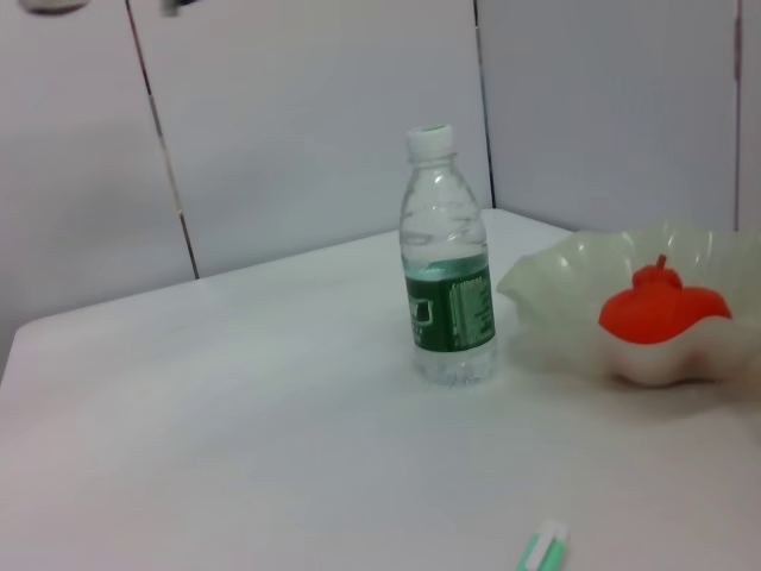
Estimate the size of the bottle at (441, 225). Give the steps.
Physical size ≈ 17.8 cm
Edges: (429, 128), (461, 383)
Apparent size = sqrt((461 - 429)^2 + (383 - 128)^2) = 257 px
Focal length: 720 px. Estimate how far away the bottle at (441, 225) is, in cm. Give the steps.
Distance = focal length * physical size / apparent size = 720 * 17.8 / 257 = 49.9 cm
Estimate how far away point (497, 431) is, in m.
0.449
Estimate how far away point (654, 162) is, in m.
0.674
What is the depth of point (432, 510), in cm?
38.5
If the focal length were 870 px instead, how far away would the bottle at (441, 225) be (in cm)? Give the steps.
Distance = focal length * physical size / apparent size = 870 * 17.8 / 257 = 60.3 cm
